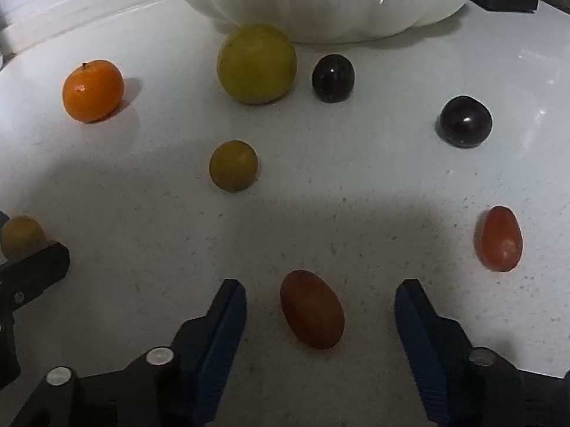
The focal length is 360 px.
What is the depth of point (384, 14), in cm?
21.2
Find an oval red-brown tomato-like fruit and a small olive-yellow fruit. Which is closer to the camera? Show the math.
Oval red-brown tomato-like fruit: pixel (311, 317), depth ≈ 11.2 cm
Small olive-yellow fruit: pixel (233, 166), depth ≈ 15.7 cm
Comparison: 11.2 < 15.7
Closer: oval red-brown tomato-like fruit
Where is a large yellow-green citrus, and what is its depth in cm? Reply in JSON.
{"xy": [257, 63], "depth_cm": 18.9}
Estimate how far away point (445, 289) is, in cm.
13.2
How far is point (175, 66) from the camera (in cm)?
25.3
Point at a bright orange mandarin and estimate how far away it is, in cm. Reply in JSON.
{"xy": [92, 91], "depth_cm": 19.4}
